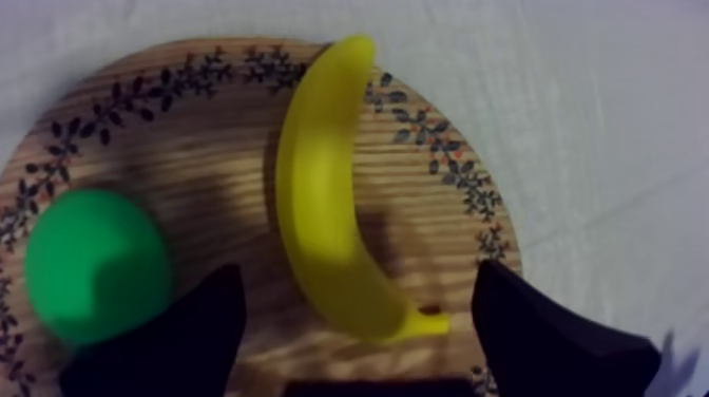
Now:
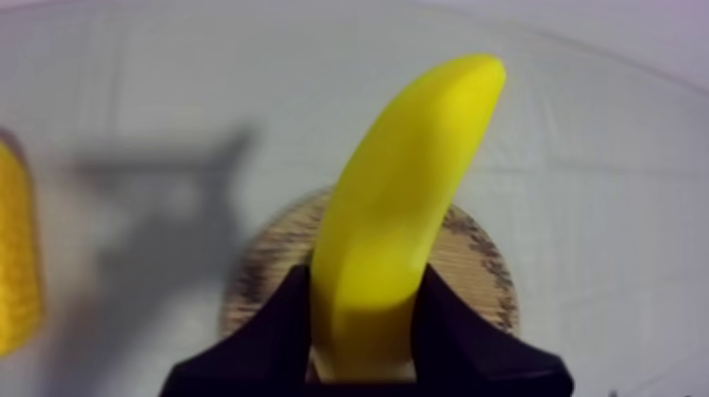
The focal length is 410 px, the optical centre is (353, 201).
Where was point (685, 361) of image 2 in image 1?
out of view
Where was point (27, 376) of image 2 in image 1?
out of view
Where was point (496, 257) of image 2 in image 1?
[458, 150]
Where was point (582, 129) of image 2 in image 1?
out of view
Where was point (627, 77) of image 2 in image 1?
out of view
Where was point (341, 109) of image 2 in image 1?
out of view
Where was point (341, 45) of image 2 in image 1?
out of view
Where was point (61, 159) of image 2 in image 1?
out of view
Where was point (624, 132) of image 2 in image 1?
out of view
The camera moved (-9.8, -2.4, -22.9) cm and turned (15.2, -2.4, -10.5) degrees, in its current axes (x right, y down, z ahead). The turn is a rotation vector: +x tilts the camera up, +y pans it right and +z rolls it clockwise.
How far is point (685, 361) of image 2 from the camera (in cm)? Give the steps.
Match in image 1: out of view, so can't triangulate
Depth ≈ 52.3 cm
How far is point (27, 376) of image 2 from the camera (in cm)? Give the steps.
Match in image 1: out of view, so can't triangulate
Depth ≈ 30.1 cm
